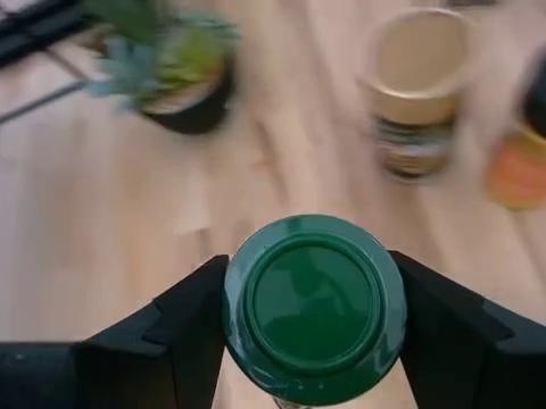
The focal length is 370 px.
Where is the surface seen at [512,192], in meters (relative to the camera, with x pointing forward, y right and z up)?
(0.233, 0.153, 0.008)

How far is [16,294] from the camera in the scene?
359 mm

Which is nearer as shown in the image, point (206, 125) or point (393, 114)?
point (393, 114)

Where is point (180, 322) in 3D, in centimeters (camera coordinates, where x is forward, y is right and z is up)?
(6.5, -1.6, -2.1)

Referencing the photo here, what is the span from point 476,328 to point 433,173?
22.1 cm

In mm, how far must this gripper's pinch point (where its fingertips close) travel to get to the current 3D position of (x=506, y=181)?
182

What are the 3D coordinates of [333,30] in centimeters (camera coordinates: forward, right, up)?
(35.6, 5.9, 16.9)

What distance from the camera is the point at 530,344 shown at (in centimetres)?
5.6

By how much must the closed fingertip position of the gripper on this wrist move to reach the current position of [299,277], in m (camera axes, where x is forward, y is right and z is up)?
(-0.022, -0.005, 0.003)

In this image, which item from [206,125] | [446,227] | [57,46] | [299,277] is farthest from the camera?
[57,46]

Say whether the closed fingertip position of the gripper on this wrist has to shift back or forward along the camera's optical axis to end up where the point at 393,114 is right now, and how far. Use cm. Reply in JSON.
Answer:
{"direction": "forward", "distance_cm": 9.0}

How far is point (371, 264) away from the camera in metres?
0.087

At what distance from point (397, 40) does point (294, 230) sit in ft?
0.503

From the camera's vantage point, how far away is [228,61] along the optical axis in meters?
0.304

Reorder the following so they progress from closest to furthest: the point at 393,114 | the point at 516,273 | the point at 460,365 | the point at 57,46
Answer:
1. the point at 460,365
2. the point at 393,114
3. the point at 516,273
4. the point at 57,46

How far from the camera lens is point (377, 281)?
0.086 metres

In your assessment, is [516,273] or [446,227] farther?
[446,227]

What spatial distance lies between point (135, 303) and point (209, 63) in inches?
8.23

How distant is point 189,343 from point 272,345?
0.87 inches

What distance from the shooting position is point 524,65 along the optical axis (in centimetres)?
28.4

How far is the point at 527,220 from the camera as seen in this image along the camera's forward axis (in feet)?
0.801

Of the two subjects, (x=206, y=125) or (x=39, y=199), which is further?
(x=39, y=199)

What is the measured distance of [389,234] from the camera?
0.884 ft

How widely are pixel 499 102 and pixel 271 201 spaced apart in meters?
0.193

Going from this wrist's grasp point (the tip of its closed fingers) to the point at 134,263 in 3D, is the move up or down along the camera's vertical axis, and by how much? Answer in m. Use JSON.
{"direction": "down", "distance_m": 0.032}

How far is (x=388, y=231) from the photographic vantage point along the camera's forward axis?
10.64 inches

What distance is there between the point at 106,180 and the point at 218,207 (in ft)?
0.451
